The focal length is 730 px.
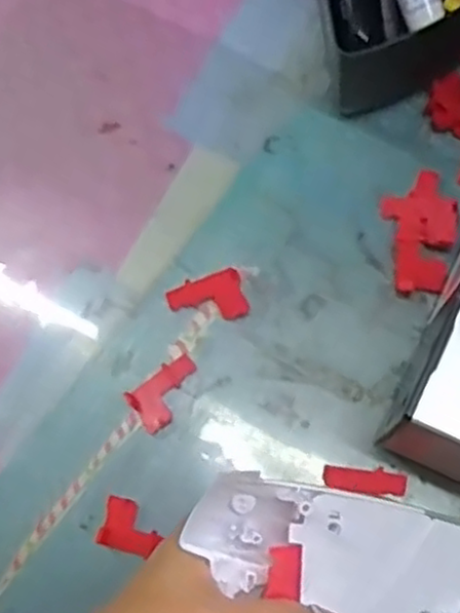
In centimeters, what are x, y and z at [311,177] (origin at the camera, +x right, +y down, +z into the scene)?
(4.1, -6.5, 38.4)

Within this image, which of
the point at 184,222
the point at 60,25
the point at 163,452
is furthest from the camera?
the point at 60,25

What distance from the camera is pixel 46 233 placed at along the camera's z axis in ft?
1.25

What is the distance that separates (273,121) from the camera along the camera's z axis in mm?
393

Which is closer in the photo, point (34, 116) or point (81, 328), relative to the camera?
point (81, 328)

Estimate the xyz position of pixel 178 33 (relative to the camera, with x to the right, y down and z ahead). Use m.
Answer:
(-0.028, -0.147, 0.413)

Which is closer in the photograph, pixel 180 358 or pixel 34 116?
pixel 180 358

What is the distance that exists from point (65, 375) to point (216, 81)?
0.17 meters

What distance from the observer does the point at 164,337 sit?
0.36 m

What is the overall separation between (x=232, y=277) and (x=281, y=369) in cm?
5.1

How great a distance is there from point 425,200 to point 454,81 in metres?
0.06

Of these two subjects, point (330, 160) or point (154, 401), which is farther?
point (330, 160)

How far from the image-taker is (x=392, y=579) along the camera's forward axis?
0.840 feet

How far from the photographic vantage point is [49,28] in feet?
1.36

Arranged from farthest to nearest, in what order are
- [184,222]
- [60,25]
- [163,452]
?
[60,25]
[184,222]
[163,452]

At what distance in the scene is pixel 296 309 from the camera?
361 mm

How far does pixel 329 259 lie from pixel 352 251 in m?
0.01

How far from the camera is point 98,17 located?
1.373 ft

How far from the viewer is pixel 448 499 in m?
0.33

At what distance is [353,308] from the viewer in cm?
36.0

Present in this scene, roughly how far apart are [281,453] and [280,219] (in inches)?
4.65

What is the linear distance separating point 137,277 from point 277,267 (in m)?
0.07

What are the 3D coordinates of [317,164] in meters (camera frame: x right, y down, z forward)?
(0.045, -0.072, 0.386)
